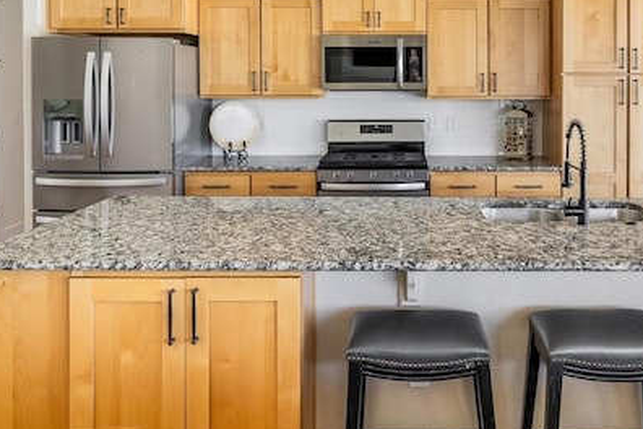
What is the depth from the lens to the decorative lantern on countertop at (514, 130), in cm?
499.6
